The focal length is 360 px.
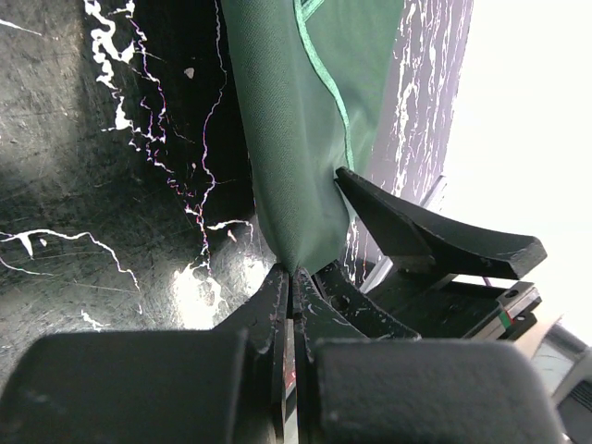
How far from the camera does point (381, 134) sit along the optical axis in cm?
35.5

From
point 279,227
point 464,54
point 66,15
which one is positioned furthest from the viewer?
point 464,54

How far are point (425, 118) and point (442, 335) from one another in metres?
0.387

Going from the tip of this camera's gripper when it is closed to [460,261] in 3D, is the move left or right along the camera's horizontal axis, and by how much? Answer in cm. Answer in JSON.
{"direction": "right", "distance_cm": 8.1}

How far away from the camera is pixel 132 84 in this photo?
0.131 metres

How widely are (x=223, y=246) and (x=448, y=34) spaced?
0.428 metres

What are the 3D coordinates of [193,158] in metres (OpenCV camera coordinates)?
(-0.047, -0.031, 0.165)

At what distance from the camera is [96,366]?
3.2 cm

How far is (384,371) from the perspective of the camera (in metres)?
0.039

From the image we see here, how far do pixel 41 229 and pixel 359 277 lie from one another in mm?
353

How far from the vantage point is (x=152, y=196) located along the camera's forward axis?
152mm

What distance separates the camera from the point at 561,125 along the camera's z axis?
560mm

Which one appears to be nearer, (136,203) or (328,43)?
(136,203)

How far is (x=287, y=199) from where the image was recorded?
0.148 meters

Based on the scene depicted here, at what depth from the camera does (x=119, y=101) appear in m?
0.129

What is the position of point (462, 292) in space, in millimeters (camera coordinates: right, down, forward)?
(82, 34, 179)

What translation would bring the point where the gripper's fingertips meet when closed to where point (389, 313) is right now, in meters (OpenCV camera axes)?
(0.049, 0.026, 0.036)

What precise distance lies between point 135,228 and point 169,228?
0.058 feet

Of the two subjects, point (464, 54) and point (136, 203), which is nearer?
point (136, 203)

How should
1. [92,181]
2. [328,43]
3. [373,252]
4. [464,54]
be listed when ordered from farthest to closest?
1. [464,54]
2. [373,252]
3. [328,43]
4. [92,181]

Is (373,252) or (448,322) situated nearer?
(448,322)

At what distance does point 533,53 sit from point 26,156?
65.0 centimetres

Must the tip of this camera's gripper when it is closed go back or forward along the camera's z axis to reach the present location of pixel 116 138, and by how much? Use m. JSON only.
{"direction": "back", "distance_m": 0.018}

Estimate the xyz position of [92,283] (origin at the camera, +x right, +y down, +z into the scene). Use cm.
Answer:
(-8.0, 2.3, 14.0)

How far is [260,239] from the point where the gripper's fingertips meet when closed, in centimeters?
8.4

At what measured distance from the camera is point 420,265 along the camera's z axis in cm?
20.5

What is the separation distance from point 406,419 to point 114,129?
0.134 metres
